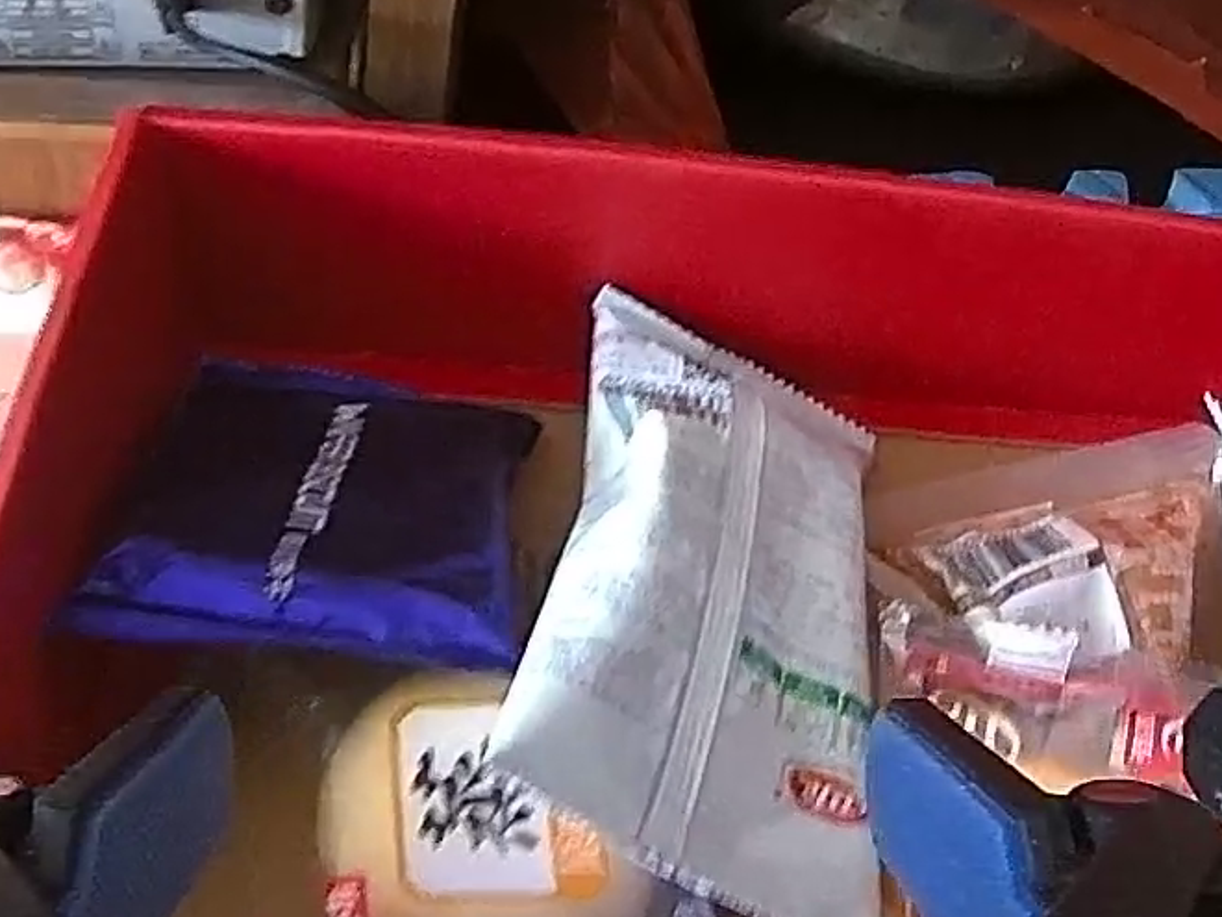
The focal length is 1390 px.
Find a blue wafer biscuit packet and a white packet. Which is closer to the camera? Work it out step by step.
Blue wafer biscuit packet: pixel (308, 512), depth ≈ 24.8 cm
White packet: pixel (689, 695), depth ≈ 21.4 cm
Compare the depths: 21.4 < 24.8
Answer: white packet
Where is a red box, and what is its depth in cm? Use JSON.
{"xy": [443, 262], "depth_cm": 28.7}
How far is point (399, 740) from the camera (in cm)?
21.4
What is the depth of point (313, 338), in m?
0.302
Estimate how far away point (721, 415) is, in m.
0.263
